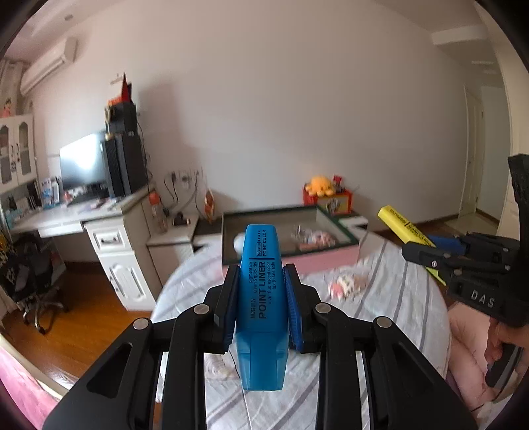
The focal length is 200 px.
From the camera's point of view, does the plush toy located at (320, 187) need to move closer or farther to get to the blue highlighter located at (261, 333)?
Closer.
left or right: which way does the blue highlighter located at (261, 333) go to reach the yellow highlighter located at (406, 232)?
Right.
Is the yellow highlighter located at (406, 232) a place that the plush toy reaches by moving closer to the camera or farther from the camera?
Closer.
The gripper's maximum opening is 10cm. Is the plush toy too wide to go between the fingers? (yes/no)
Yes.
